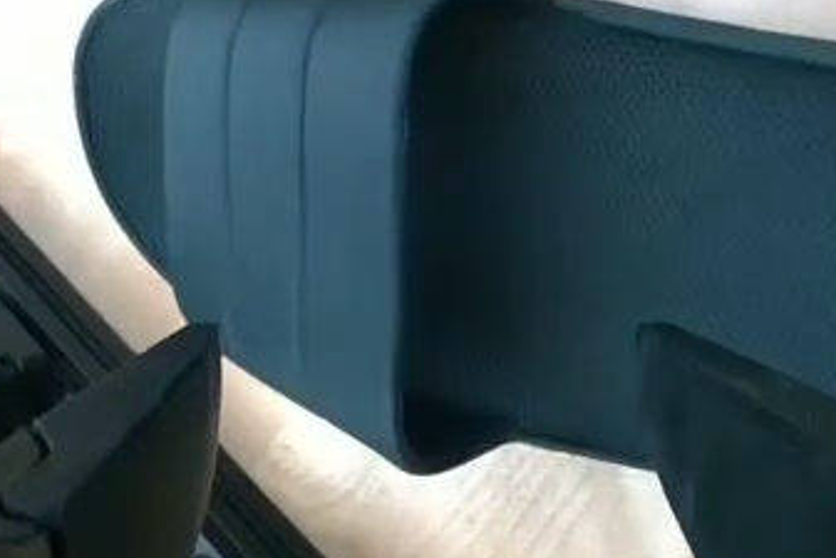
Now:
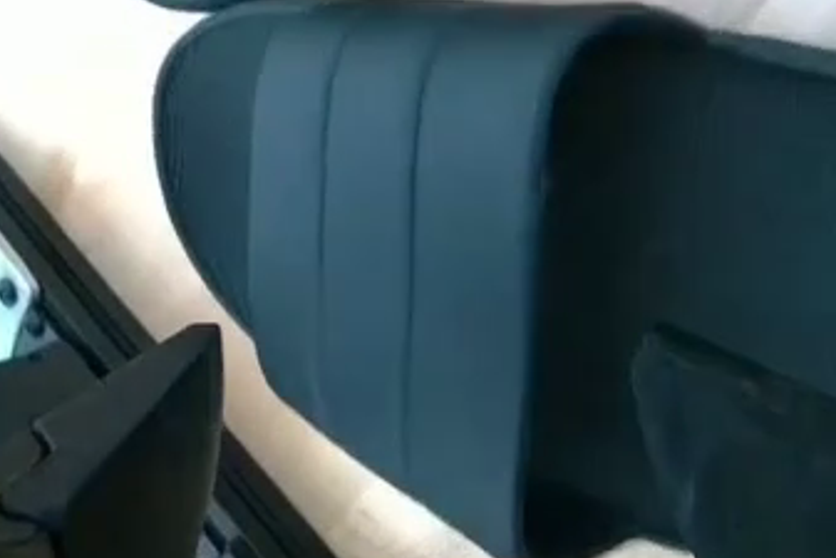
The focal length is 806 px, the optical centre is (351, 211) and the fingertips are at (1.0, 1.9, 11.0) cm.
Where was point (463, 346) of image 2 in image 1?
[348, 275]
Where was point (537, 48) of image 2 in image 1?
[399, 12]
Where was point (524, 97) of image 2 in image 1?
[390, 57]
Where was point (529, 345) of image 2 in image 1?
[400, 270]
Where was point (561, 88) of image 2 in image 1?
[418, 47]
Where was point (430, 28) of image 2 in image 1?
out of view
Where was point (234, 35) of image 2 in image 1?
[147, 4]
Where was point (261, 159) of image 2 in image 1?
[173, 117]
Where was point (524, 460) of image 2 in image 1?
[401, 377]
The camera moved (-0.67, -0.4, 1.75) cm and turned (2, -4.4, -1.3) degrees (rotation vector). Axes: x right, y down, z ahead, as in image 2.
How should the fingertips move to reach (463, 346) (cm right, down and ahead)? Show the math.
Same point in image 1: (348, 275)
Lens distortion: small
Corrected for the turn = (348, 275) rotated by (-2, 4.4, 1.3) degrees = (408, 304)
Disparity in x = 408 - 463 = -55 px
Pixels from centre = 408 - 351 = 57 px
Depth = (focal length * move right - pixels from centre * move ahead) / disparity = (806 * (-0.67) - 57 * 1.75) / (-55) = (-540.02 - 99.75) / (-55) = -639.77 / (-55) = 11.6 cm
Right of the camera = (x - centre x) * depth / focal length = (463 - 351) * 11.6 / 806 = 1.6 cm
Down from the camera = (y - centre y) * depth / focal length = (346 - 211) * 11.6 / 806 = 1.9 cm
From the fingertips = (right, down, depth) - fingertips = (1.6, 1.9, 11.6) - (1.0, 1.9, 11.0) = (0.6, 0.0, 0.6) cm
Between the fingers? maybe
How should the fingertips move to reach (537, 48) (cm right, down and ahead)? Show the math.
Same point in image 1: (399, 12)
Lens distortion: small
Corrected for the turn = (399, 12) rotated by (-2, 4.4, 1.3) degrees = (465, 42)
Disparity in x = 465 - 537 = -72 px
Pixels from centre = 465 - 351 = 114 px
Depth = (focal length * move right - pixels from centre * move ahead) / disparity = (806 * (-0.67) - 114 * 1.75) / (-72) = (-540.02 - 199.5) / (-72) = -739.52 / (-72) = 10.3 cm
Right of the camera = (x - centre x) * depth / focal length = (537 - 351) * 10.3 / 806 = 2.4 cm
Down from the camera = (y - centre y) * depth / focal length = (48 - 211) * 10.3 / 806 = -2.1 cm
From the fingertips = (right, down, depth) - fingertips = (2.4, -2.1, 10.3) - (1.0, 1.9, 11.0) = (1.4, -4.0, -0.7) cm
Between the fingers? no
